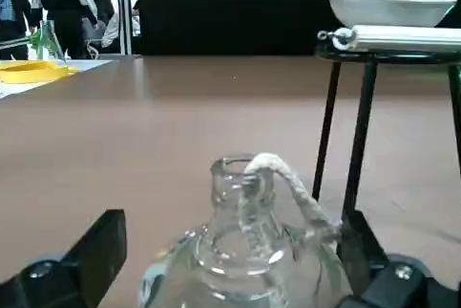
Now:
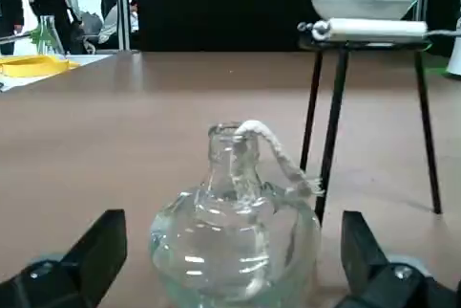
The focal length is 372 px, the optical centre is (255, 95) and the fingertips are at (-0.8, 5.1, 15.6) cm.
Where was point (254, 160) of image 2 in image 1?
[269, 202]
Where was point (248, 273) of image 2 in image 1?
out of view
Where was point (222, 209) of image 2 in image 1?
[229, 269]
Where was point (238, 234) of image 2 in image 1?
[248, 303]
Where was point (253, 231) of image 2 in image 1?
[268, 298]
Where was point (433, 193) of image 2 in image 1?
out of view
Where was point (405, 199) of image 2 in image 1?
[436, 230]
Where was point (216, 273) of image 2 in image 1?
out of view
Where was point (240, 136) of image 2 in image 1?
[253, 176]
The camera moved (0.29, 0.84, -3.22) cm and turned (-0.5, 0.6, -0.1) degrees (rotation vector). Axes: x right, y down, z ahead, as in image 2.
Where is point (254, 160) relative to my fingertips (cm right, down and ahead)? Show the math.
Match in image 1: (269, 202)
Lens distortion: small
Corrected for the turn = (269, 202) rotated by (0.5, -0.6, 0.1) degrees = (265, 198)
Disparity in y = 198 − 160 = 38 px
Pixels from centre = 198 − 95 = 103 px
Depth = (focal length × move down − pixels from centre × move ahead) / disparity = (372 × 0.84 − 103 × (-3.22)) / 38 = (312.48 − (-331.66)) / 38 = 644.14 / 38 = 17.0 cm
Right of the camera = (x − centre x) × depth / focal length = (254 − 255) × 17.0 / 372 = 0.0 cm
Down from the camera = (y − centre y) × depth / focal length = (160 − 95) × 17.0 / 372 = 3.0 cm
From the fingertips = (right, down, depth) − fingertips = (0.0, 3.0, 17.0) − (-0.8, 5.1, 15.6) = (0.8, -2.1, 1.4) cm
Would closing now pinch that exact spot? no
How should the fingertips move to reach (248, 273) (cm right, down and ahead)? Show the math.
Match in image 1: out of view, so can't triangulate
Estimated depth ≈ 15.2 cm
Right of the camera = (x − centre x) × depth / focal length = (248 − 255) × 15.2 / 372 = -0.3 cm
Down from the camera = (y − centre y) × depth / focal length = (273 − 95) × 15.2 / 372 = 7.3 cm
From the fingertips = (right, down, depth) − fingertips = (-0.3, 7.3, 15.2) − (-0.8, 5.1, 15.6) = (0.5, 2.2, -0.4) cm
Would closing now pinch that exact spot? no
